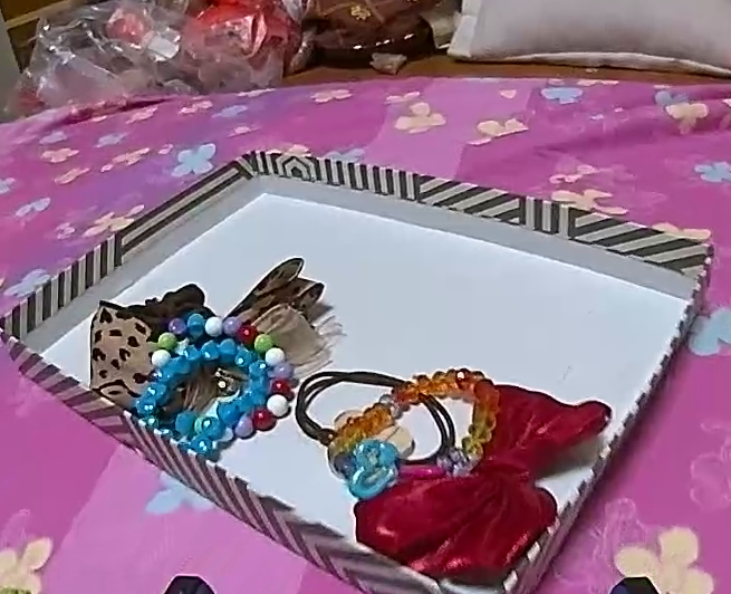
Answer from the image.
depth of pixel 600,75: 79.3 cm
nearer of pixel 434,521 and pixel 713,420: pixel 434,521
pixel 719,403 depth (from camera): 27.4 cm
depth order pixel 576,534 vs pixel 709,168 - farther: pixel 709,168
pixel 40,366 depth from viewpoint: 33.1 cm
